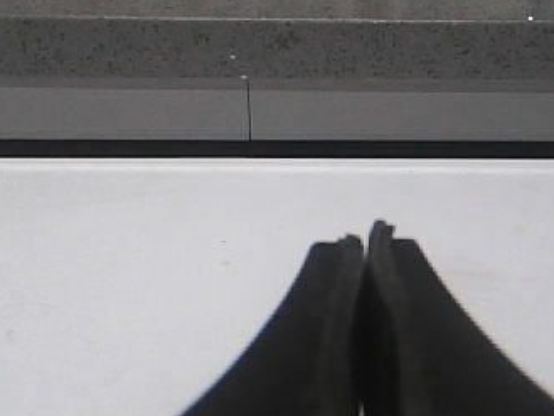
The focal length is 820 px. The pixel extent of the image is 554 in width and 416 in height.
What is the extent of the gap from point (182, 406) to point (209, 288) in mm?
78

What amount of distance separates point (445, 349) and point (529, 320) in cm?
32.6

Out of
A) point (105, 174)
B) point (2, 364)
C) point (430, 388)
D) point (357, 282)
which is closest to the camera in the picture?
point (430, 388)

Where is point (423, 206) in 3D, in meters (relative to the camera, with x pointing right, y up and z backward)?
(0.087, 0.001, -0.487)

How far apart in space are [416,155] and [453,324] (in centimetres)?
45.5

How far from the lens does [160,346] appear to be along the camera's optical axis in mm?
395

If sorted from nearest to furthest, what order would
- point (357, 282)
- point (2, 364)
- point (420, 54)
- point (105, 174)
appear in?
1. point (357, 282)
2. point (2, 364)
3. point (420, 54)
4. point (105, 174)

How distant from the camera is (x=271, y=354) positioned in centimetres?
9.2

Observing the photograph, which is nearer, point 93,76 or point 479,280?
point 479,280

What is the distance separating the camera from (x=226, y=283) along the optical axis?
1.420 feet

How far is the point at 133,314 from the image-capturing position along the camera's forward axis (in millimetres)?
416

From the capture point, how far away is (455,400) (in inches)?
3.05

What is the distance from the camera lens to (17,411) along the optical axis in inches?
14.43

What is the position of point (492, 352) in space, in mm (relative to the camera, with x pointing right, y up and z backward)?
(23, -15, -88)

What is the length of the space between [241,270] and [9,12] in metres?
0.218

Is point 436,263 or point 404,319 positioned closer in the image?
point 404,319

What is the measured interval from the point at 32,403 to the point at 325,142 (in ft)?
0.824

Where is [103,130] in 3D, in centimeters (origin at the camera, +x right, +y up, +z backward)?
(-11.2, 5.1, -55.1)

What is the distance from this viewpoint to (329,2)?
51.8 cm

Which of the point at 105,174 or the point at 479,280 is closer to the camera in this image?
the point at 479,280

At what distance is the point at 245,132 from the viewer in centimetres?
54.4

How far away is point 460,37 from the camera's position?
48.4 cm

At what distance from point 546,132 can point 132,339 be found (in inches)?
11.47
